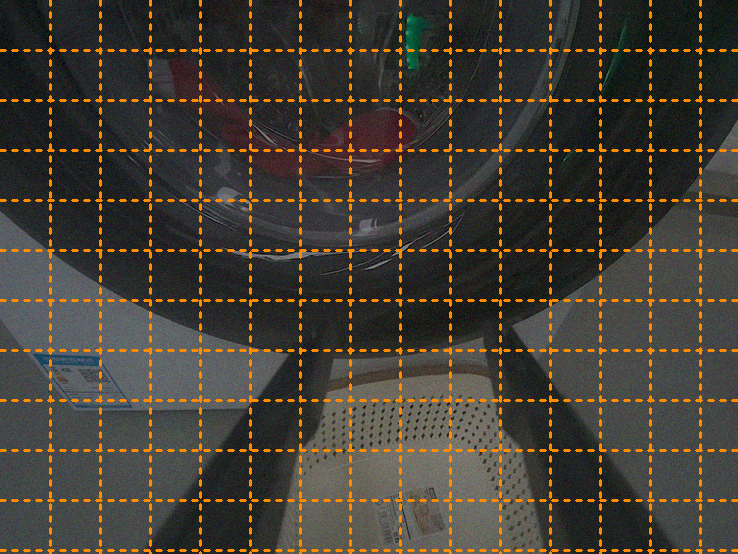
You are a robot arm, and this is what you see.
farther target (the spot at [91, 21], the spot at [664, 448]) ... the spot at [664, 448]
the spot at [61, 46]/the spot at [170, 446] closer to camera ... the spot at [61, 46]
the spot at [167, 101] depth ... 0.302 metres
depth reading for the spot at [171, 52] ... 0.285 metres
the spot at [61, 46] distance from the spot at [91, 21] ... 0.025 metres
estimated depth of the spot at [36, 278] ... 0.339 metres
